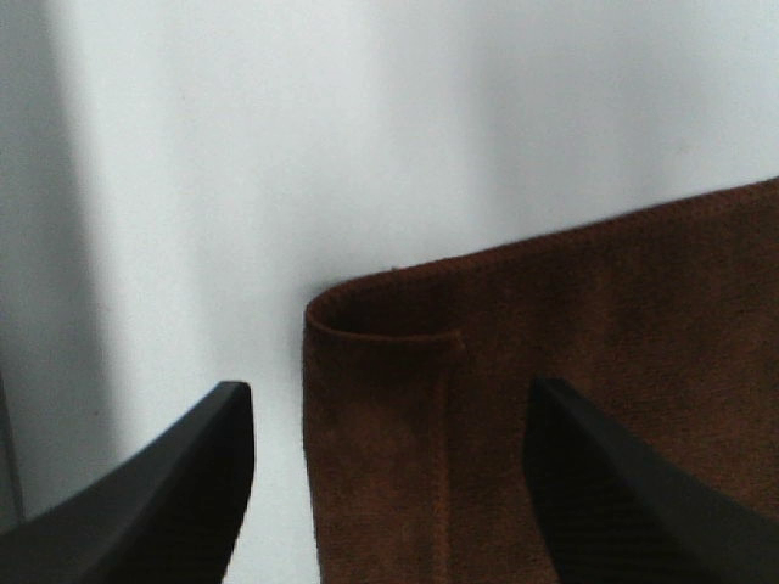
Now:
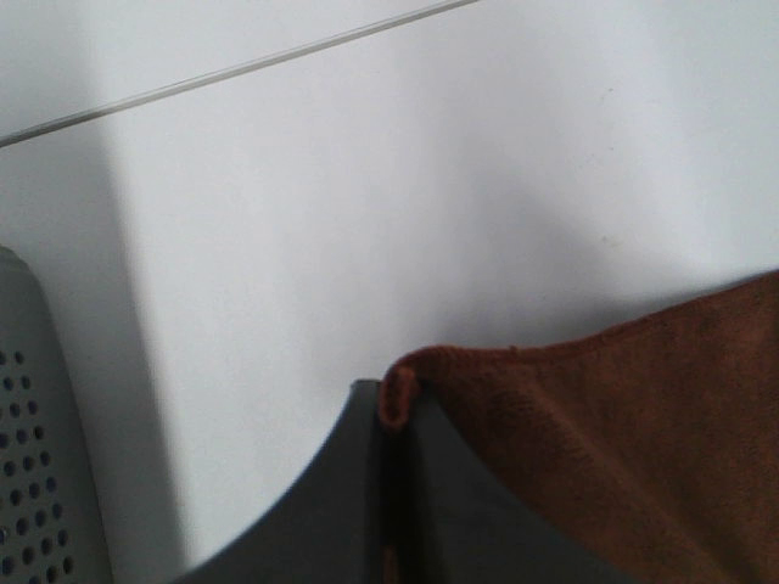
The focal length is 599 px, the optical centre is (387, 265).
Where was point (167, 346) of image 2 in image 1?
[82, 58]
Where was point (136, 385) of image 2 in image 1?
[34, 117]
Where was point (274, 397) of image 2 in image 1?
[251, 160]
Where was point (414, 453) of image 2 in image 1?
on the gripper
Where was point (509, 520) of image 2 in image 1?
on the gripper
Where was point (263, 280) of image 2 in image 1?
out of view
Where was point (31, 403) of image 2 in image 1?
out of view
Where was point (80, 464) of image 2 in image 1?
out of view
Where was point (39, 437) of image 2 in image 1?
out of view
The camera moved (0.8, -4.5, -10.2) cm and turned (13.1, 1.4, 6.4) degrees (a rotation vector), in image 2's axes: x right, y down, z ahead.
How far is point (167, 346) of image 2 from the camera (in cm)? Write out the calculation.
In image 1: (82, 58)
Lens distortion: small
With the camera's turn undone = (82, 58) rotated by (-13.1, -1.4, -6.4) degrees = (64, 235)
Parallax in y = 235 − 346 = -111 px
Pixels from centre = 235 − 265 = -30 px
Depth = (focal length × move down − pixels from centre × move ahead) ÷ parallax = (599 × (-4.5) − (-30) × (-10.2)) ÷ (-111) = (-2695.5 − 306) ÷ (-111) = -3001.5 ÷ (-111) = 27.0 cm
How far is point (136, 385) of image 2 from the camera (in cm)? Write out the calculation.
In image 1: (34, 117)
Lens distortion: small
With the camera's turn undone = (34, 117) rotated by (-13.1, -1.4, -6.4) degrees = (15, 296)
Parallax in x = 15 − 136 = -121 px
Pixels from centre = 15 − 387 = -372 px
Depth = (focal length × move right − pixels from centre × move ahead) ÷ parallax = (599 × 0.8 − (-372) × (-10.2)) ÷ (-121) = (479.2 − 3794.4) ÷ (-121) = -3315.2 ÷ (-121) = 27.4 cm
